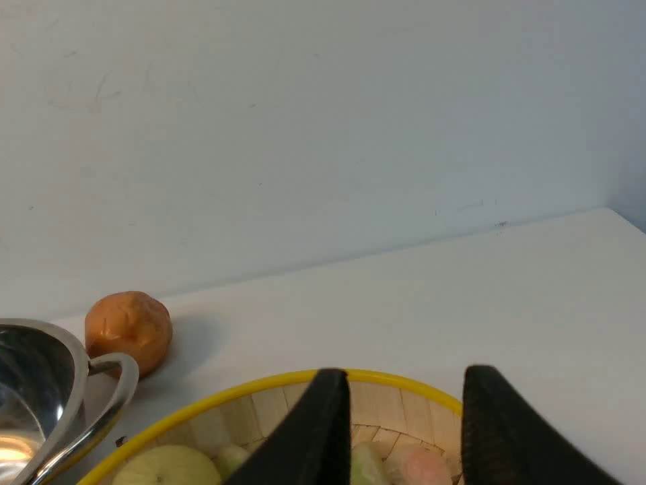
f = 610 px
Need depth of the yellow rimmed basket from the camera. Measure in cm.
35.2cm
